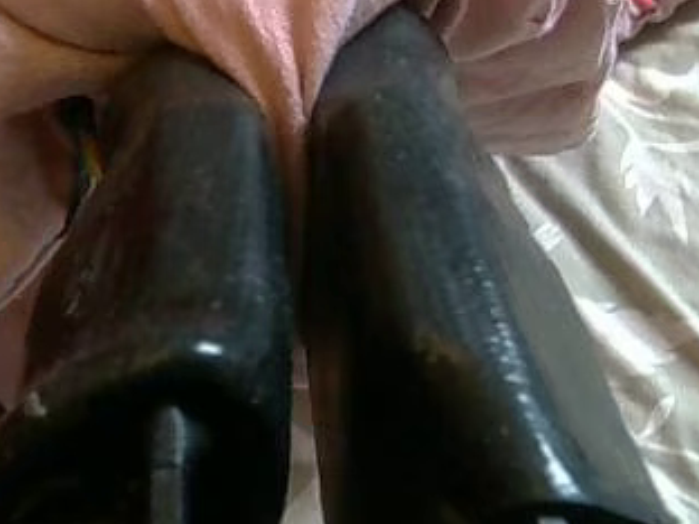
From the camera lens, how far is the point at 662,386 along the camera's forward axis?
36.6 cm

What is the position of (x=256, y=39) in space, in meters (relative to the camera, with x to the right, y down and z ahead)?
(-0.008, -0.018, 0.070)

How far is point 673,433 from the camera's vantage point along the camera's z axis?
35.9 centimetres

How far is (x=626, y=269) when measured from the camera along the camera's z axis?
38.7 centimetres

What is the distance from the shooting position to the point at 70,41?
8.4 cm

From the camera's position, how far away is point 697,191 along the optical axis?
40.4 centimetres

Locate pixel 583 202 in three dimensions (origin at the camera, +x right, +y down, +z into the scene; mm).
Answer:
(99, -26, 399)

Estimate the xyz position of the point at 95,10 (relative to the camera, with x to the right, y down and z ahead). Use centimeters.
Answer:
(-2.4, -2.3, 8.0)

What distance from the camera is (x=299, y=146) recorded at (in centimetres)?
7.0

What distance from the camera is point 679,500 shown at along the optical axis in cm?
34.8

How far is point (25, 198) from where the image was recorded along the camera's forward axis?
0.105m

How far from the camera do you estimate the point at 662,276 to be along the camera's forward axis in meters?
0.386
